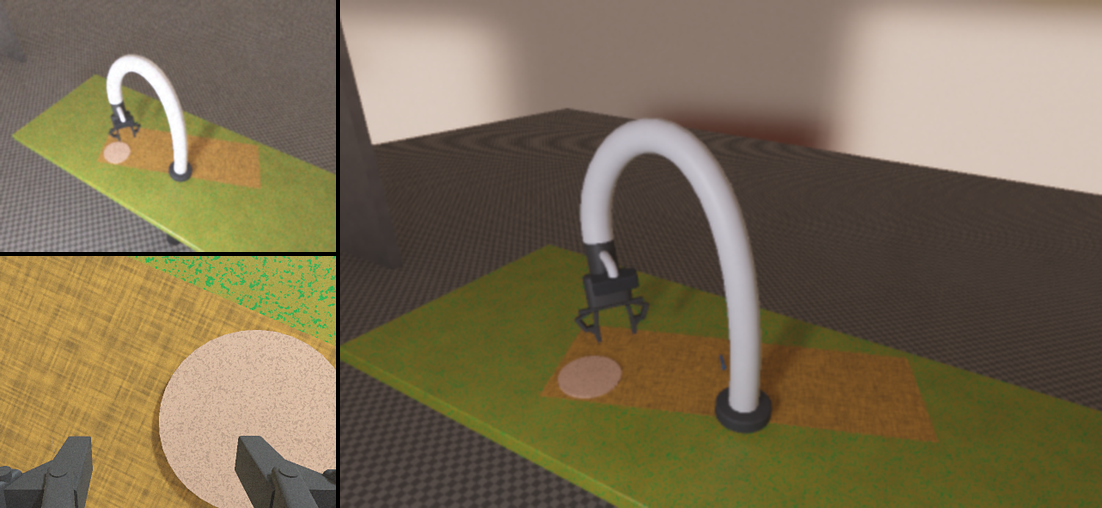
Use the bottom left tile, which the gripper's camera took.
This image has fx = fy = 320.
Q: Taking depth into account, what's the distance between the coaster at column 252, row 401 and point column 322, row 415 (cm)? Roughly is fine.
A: roughly 4 centimeters
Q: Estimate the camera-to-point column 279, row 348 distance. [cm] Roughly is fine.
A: roughly 18 centimeters
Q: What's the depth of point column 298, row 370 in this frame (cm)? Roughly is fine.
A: roughly 18 centimeters
